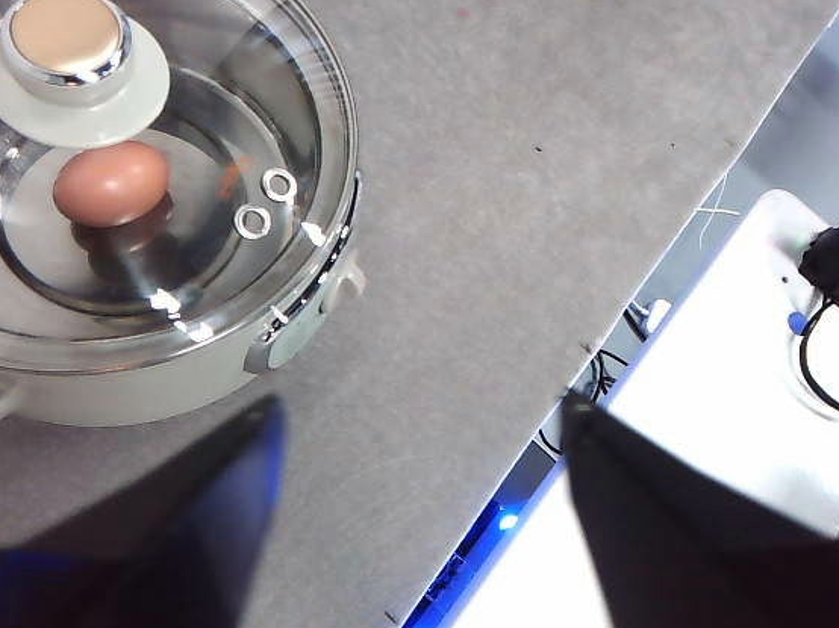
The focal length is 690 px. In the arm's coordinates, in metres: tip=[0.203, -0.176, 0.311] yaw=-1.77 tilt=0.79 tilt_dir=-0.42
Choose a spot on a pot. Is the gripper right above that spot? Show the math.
Pot: at (153, 366)
Spot straight below the gripper: (307, 520)
Error right in the image: about -0.077 m
Error up in the image: about 0.051 m
Image right, in the arm's axes = (cos(yaw), sin(yaw)) = (cos(-1.77), sin(-1.77)) = (-0.198, -0.980)
Image up, in the arm's axes = (-sin(yaw), cos(yaw)) = (0.980, -0.198)
Move = error right * image right + error up * image up = -0.077 * (-0.198, -0.980) + 0.051 * (0.980, -0.198) = (0.065, 0.065) m
Target = tip + move = (0.203, -0.176) + (0.065, 0.065) = (0.268, -0.111) m
Distance to move = sqrt(0.065^2 + 0.065^2) = 0.092 m
Lined up (within 0.02 m)? 0.092 >= 0.02, so no
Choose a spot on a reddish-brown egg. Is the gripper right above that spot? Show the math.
Reddish-brown egg: at (111, 183)
Spot straight below the gripper: (307, 520)
Error right in the image: about -0.116 m
Error up in the image: about 0.154 m
Image right, in the arm's axes = (cos(yaw), sin(yaw)) = (cos(-1.77), sin(-1.77)) = (-0.198, -0.980)
Image up, in the arm's axes = (-sin(yaw), cos(yaw)) = (0.980, -0.198)
Move = error right * image right + error up * image up = -0.116 * (-0.198, -0.980) + 0.154 * (0.980, -0.198) = (0.174, 0.083) m
Target = tip + move = (0.203, -0.176) + (0.174, 0.083) = (0.377, -0.093) m
Distance to move = sqrt(0.174^2 + 0.083^2) = 0.193 m
Lined up (within 0.02 m)? 0.193 >= 0.02, so no
